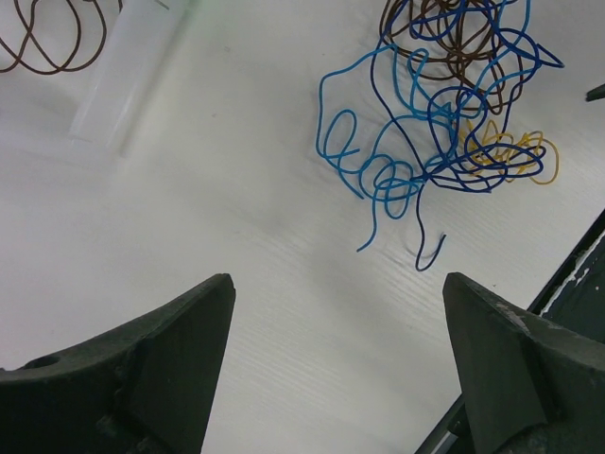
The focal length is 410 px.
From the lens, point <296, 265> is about thirty centimetres away.
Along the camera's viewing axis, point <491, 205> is twenty-eight centimetres out.
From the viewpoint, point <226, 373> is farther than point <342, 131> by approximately four centimetres.
